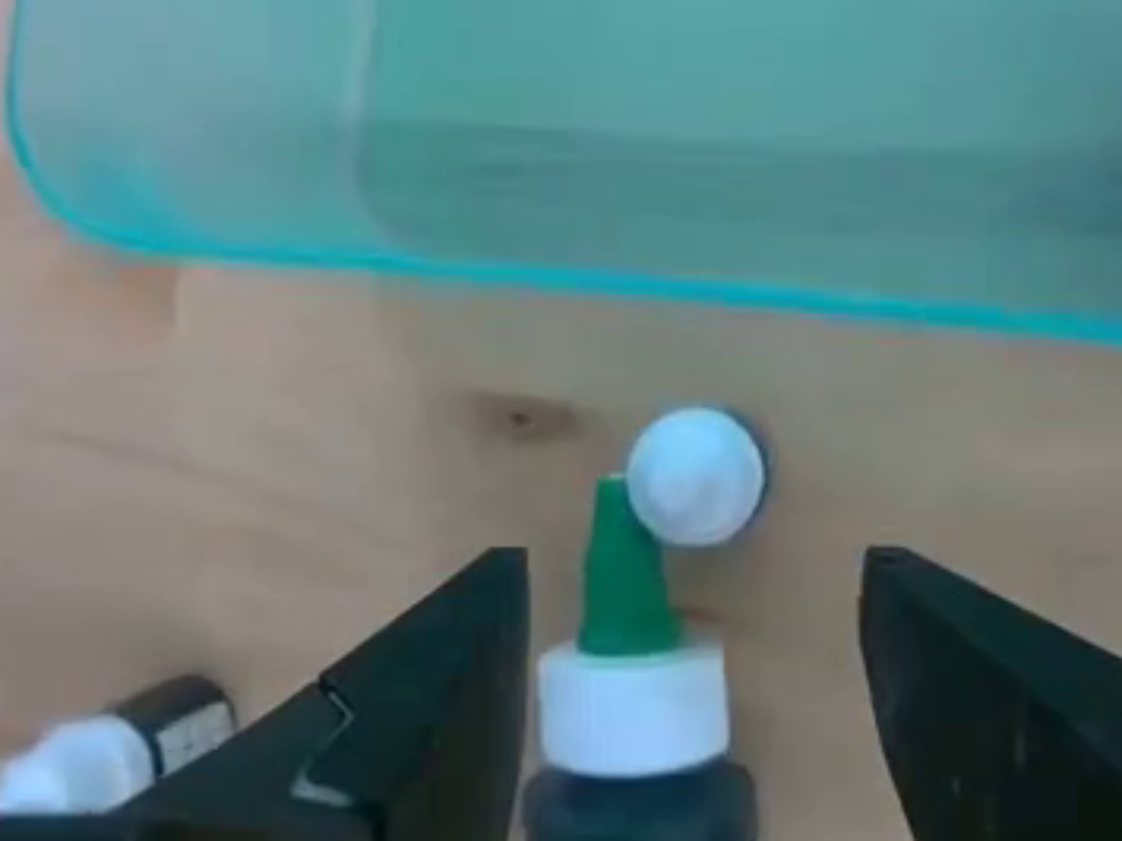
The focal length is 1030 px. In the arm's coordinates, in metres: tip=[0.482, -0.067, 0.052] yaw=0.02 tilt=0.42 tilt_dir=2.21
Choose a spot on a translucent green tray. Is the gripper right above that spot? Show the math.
Translucent green tray: pixel (813, 165)
Where the gripper would land: (781, 543)
Error right in the picture ≈ 0.005 m
Error up in the picture ≈ 0.059 m
Picture right, in the arm's axes = (cos(yaw), sin(yaw)) = (cos(0.02), sin(0.02)) = (1.000, 0.020)
Picture up, in the arm's axes = (-sin(yaw), cos(yaw)) = (-0.020, 1.000)
Move = error right * picture right + error up * picture up = 0.005 * (1.000, 0.020) + 0.059 * (-0.020, 1.000) = (0.004, 0.059) m
Target = tip + move = (0.482, -0.067) + (0.004, 0.059) = (0.486, -0.008) m
Distance to move = sqrt(0.004^2 + 0.059^2) = 0.059 m
Lined up (within 0.02 m)? 0.059 >= 0.02, so no
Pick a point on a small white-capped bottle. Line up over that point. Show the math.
Small white-capped bottle: pixel (693, 472)
Where the gripper would land: (781, 543)
Error right in the picture ≈ -0.008 m
Error up in the picture ≈ 0.012 m
Picture right, in the arm's axes = (cos(yaw), sin(yaw)) = (cos(0.02), sin(0.02)) = (1.000, 0.020)
Picture up, in the arm's axes = (-sin(yaw), cos(yaw)) = (-0.020, 1.000)
Move = error right * picture right + error up * picture up = -0.008 * (1.000, 0.020) + 0.012 * (-0.020, 1.000) = (-0.008, 0.012) m
Target = tip + move = (0.482, -0.067) + (-0.008, 0.012) = (0.474, -0.055) m
Distance to move = sqrt((-0.008)^2 + 0.012^2) = 0.014 m
Lined up before the move (within 0.02 m)? 0.014 < 0.02, so yes
